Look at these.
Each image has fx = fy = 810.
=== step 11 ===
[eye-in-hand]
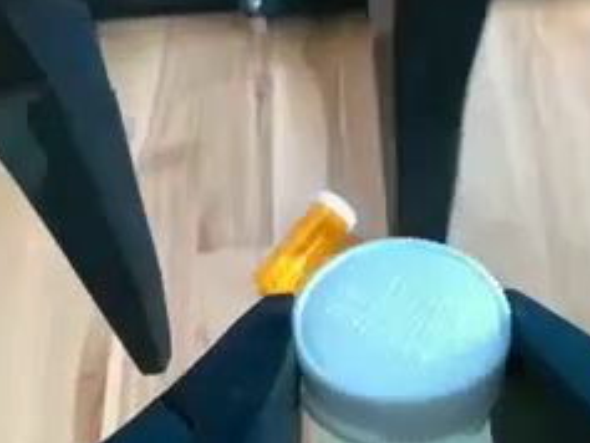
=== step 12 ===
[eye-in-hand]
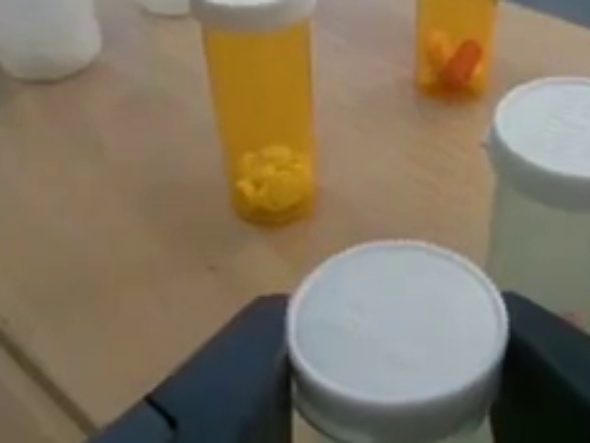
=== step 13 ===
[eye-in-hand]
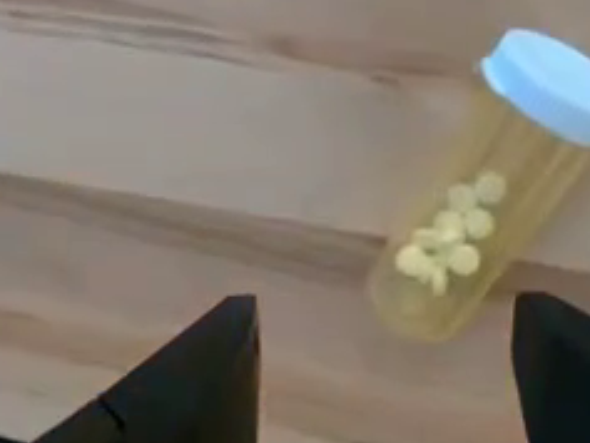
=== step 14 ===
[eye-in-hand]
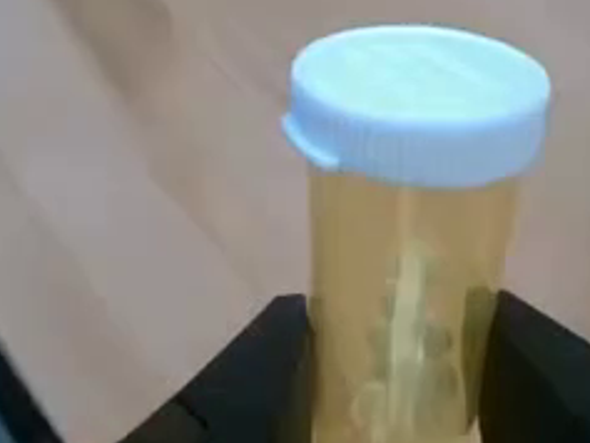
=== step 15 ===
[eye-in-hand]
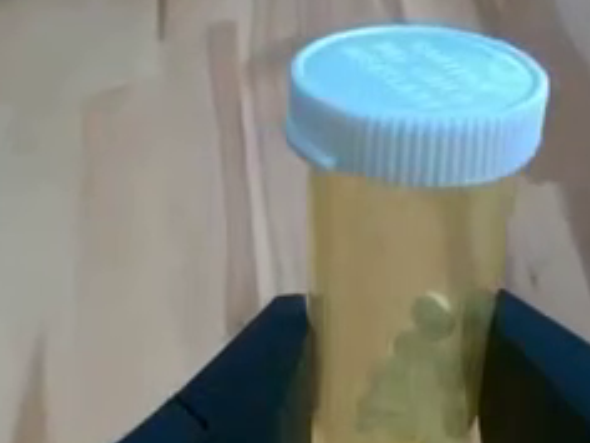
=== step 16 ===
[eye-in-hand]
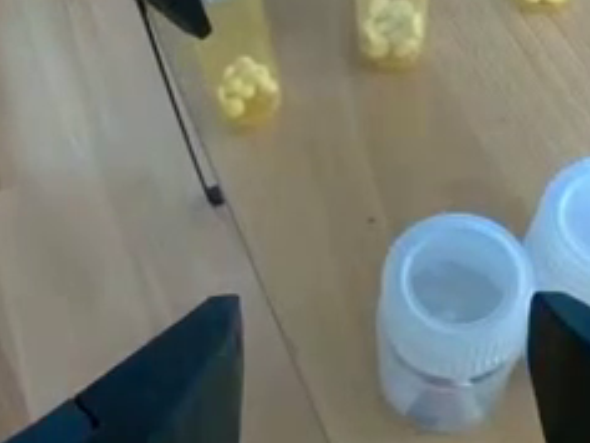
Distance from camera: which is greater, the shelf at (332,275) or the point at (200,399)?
the shelf at (332,275)
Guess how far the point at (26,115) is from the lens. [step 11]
6 in
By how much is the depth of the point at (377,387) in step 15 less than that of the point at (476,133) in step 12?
5 in
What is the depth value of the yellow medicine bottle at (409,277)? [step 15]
3 in
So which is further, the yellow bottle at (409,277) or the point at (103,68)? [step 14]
the point at (103,68)
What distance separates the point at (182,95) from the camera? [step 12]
10 in
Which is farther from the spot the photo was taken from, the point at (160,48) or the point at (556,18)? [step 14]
the point at (160,48)
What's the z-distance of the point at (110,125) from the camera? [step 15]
16 in
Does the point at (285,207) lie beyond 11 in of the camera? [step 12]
nope
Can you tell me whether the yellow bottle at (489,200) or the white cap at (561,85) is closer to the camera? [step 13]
the white cap
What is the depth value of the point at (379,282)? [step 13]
7 in
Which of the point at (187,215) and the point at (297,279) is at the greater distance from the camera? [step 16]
the point at (187,215)
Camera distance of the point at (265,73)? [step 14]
7 in
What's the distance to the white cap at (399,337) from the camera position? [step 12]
4 in
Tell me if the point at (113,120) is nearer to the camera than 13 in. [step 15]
nope
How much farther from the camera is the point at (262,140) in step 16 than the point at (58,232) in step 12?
2 in
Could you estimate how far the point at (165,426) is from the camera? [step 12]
3 in
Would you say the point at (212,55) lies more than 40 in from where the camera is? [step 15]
nope
